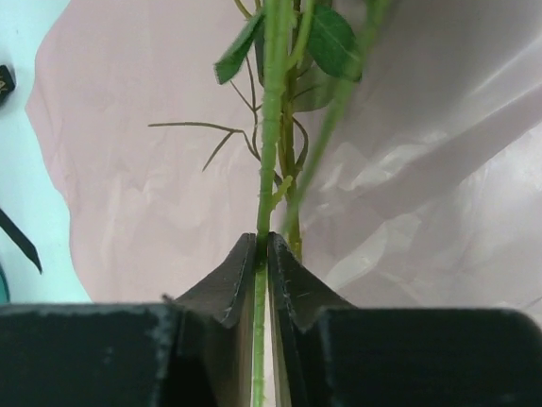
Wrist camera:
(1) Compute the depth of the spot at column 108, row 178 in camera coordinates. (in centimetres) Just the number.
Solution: 30.8
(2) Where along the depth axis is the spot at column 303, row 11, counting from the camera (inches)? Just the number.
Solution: 5.9
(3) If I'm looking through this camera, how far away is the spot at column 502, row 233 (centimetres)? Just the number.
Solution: 14.9
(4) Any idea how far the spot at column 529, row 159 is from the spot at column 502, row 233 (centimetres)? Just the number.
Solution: 3.1
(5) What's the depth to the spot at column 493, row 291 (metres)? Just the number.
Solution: 0.155
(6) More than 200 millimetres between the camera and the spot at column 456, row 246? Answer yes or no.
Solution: no
